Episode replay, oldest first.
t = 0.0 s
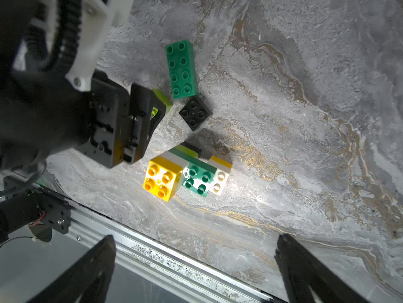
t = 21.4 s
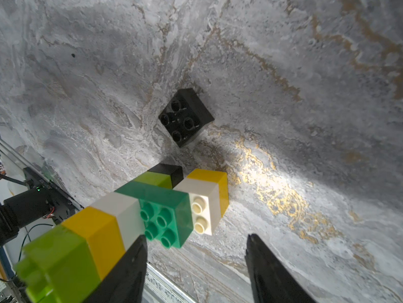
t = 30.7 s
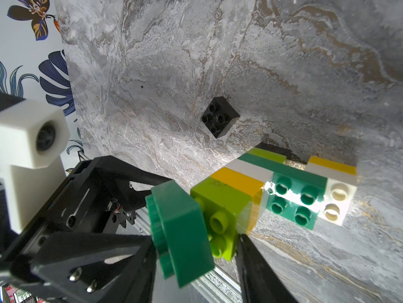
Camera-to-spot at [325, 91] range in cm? 14.1
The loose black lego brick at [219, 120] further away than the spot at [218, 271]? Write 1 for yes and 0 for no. 0
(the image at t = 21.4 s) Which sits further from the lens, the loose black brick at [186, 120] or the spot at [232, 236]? spot at [232, 236]
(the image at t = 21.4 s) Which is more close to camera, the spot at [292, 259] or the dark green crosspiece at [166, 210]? dark green crosspiece at [166, 210]
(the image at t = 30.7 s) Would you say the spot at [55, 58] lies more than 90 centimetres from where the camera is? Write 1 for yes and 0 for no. 0
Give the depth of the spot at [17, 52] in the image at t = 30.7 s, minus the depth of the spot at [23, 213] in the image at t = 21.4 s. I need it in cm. 15.8
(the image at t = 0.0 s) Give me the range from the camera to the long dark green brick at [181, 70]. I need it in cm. 21.9
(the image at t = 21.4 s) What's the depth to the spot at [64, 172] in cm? 30.9
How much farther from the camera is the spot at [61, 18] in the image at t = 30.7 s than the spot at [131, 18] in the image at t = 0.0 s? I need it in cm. 22.1
